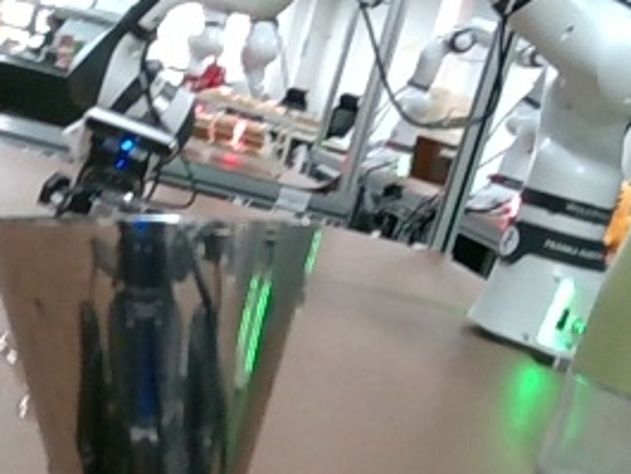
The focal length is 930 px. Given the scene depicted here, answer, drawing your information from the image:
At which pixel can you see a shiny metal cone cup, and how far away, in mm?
(141,360), 108 mm

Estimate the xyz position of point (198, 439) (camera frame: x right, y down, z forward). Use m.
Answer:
(-0.015, 0.025, 0.114)

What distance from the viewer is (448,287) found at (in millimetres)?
1452

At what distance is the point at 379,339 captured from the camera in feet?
3.197

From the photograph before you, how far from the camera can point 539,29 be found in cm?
110.6

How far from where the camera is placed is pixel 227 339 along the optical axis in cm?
11.2

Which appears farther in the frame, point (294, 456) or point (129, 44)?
point (129, 44)

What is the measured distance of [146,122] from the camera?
3.886 ft

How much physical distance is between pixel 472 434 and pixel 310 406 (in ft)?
0.463

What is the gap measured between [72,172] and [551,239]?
81.2 centimetres

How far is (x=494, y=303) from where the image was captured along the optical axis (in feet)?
3.845

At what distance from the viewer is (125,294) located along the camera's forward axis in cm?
10.5

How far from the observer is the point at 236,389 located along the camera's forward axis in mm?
115

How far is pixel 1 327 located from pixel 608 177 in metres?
0.774

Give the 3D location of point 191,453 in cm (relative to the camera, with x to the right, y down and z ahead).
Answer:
(-1.6, 2.7, 11.4)
